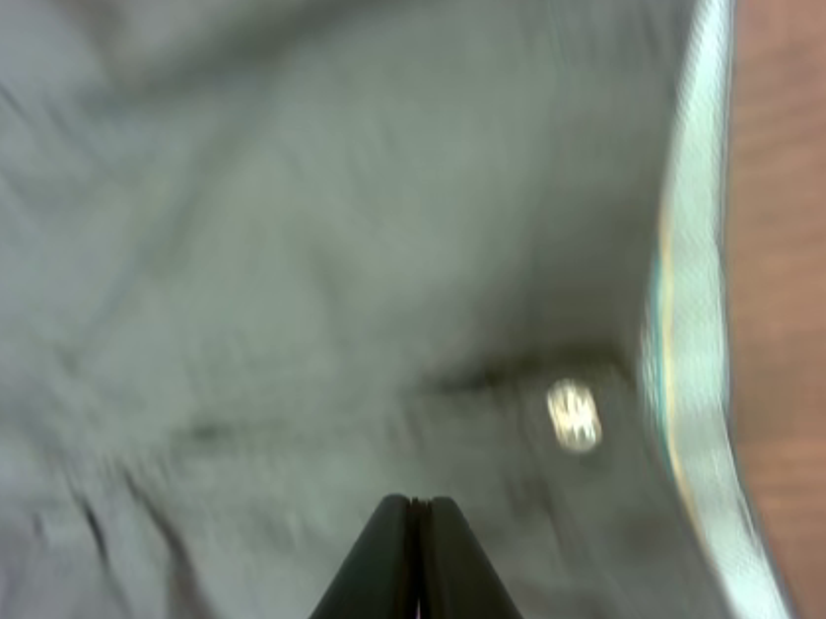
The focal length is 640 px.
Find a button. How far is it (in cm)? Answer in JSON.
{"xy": [574, 412], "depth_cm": 22.3}
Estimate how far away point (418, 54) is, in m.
0.218
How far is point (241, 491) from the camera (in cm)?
25.4
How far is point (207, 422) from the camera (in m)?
0.253
